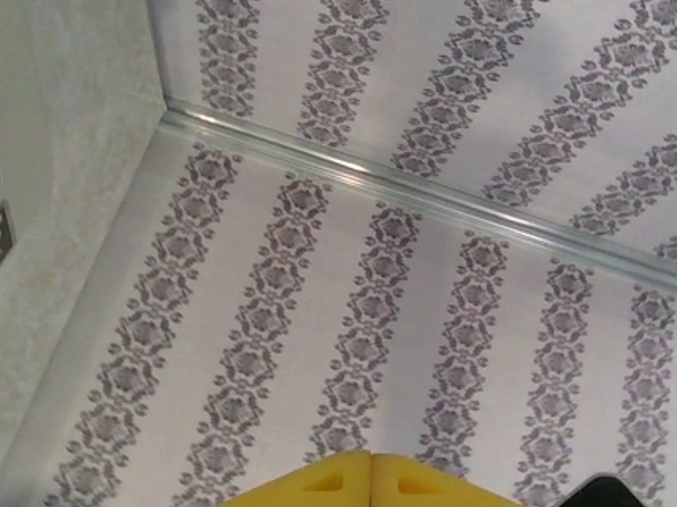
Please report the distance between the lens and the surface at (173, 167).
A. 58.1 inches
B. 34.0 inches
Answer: B
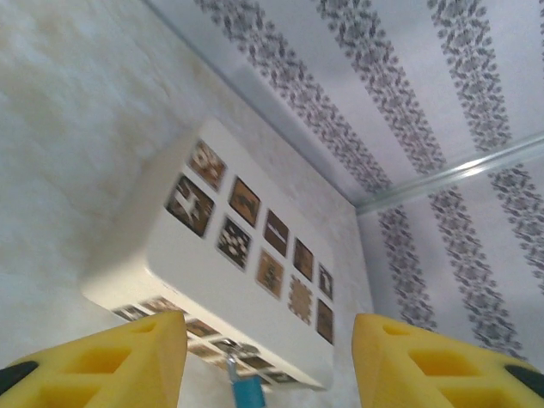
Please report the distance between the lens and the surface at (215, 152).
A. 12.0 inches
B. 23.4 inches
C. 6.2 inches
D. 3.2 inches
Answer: A
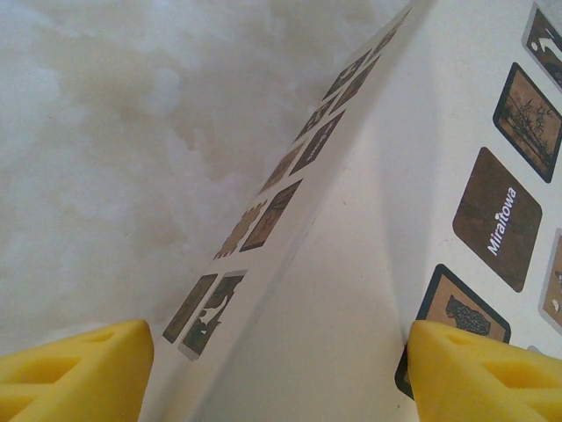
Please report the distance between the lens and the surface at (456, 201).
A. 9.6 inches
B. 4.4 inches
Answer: B
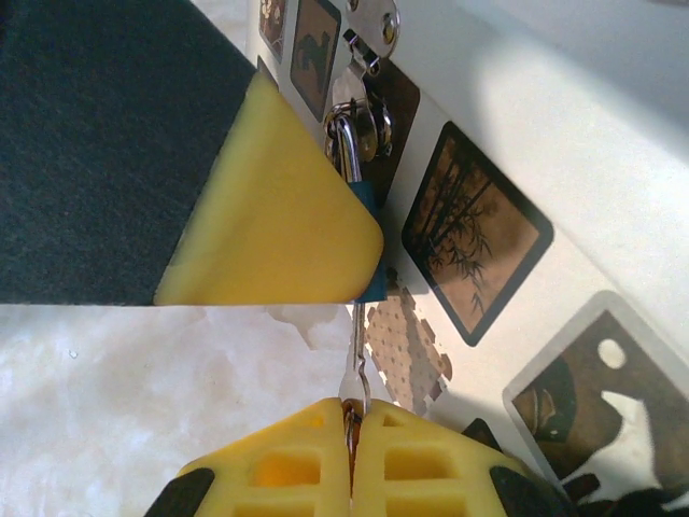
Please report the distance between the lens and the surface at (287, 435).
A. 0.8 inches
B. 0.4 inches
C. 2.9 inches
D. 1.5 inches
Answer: C
